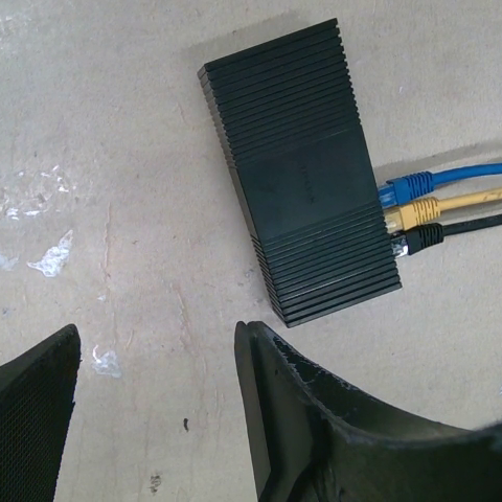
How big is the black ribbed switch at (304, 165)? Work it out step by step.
Real span ≈ 13.7 cm
Edges: (265, 43), (349, 304)
Span in the image = √((349 − 265)² + (304 − 43)²) = 274 px
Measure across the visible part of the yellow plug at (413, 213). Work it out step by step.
Real span ≈ 2.9 cm
Edges: (386, 223), (437, 206)
Span in the image = √((437 − 386)² + (223 − 206)²) = 54 px
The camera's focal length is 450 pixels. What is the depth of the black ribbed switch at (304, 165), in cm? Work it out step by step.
Depth = focal length × real span ÷ span in the image = 450 × 13.7 ÷ 274 = 22.5 cm
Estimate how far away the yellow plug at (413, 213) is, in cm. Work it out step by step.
Depth = focal length × real span ÷ span in the image = 450 × 2.9 ÷ 54 = 24.2 cm
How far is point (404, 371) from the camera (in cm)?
28.1
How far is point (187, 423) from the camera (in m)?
0.278
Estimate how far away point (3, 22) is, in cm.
22.0
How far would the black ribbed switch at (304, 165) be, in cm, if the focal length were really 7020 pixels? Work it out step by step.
Depth = focal length × real span ÷ span in the image = 7020 × 13.7 ÷ 274 = 351.0 cm
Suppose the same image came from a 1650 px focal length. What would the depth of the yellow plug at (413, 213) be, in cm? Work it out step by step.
Depth = focal length × real span ÷ span in the image = 1650 × 2.9 ÷ 54 = 88.6 cm
